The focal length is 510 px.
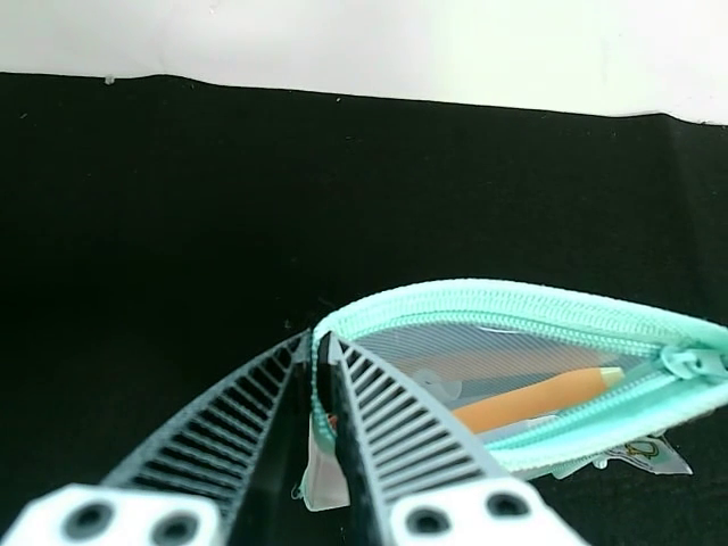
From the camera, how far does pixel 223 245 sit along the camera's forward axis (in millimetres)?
294

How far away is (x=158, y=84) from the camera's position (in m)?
0.315

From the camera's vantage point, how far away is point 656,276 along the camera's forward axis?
1.004 feet

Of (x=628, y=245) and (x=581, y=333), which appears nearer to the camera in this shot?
(x=581, y=333)

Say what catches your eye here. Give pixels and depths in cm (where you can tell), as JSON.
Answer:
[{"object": "pouch", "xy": [490, 299], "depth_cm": 15.7}, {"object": "small tag", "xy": [644, 453]}]

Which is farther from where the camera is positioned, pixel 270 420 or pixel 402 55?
pixel 402 55

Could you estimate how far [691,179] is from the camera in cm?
32.1

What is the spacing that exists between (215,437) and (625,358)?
0.129 m

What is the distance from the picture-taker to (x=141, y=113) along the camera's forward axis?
0.308m

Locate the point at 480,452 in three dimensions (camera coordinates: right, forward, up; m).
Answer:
(0.020, 0.088, -0.031)

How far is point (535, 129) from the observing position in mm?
319

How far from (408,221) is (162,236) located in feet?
0.466

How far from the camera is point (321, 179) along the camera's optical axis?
0.303 meters

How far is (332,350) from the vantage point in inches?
4.92

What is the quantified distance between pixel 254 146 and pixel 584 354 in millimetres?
220

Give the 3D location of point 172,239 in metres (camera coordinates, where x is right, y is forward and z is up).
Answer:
(-0.110, 0.294, 0.018)

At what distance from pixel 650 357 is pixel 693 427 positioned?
16.7cm

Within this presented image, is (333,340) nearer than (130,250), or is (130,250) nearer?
(333,340)
